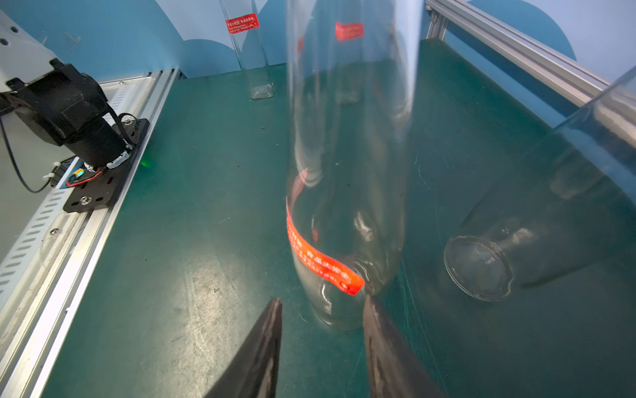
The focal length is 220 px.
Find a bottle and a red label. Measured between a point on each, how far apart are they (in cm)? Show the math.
Bottle: pixel (255, 50), depth ≈ 42.8 cm
Red label: pixel (246, 22), depth ≈ 38.8 cm
Difference in the image plane ≈ 2.3 cm
Depth difference = 42.8 − 38.8 = 4.0 cm
Straight-line distance = √(difference in the image plane² + depth difference²) = √(2.3² + 4.0²) = 4.6 cm
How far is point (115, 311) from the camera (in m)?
0.26
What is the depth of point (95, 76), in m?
0.60
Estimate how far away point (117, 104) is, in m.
0.53
